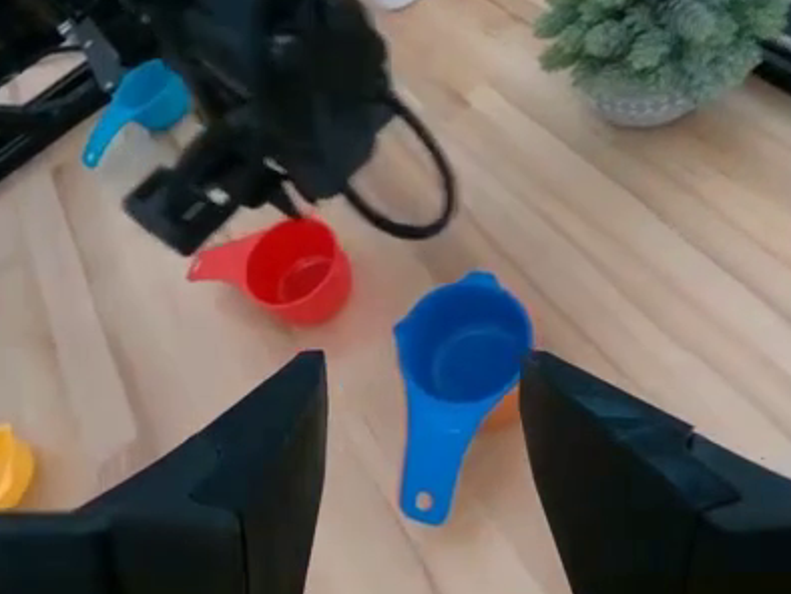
Q1. Once the picture is given a quarter turn to the right, is the red cup at [284, 261] positioned lower or higher than the blue measuring cup at [462, 338]?
A1. higher

Q2. If the red cup at [284, 261] were exchanged with the blue measuring cup at [462, 338], would the red cup at [284, 261] have to travel leftward in the camera's view?
A2. no

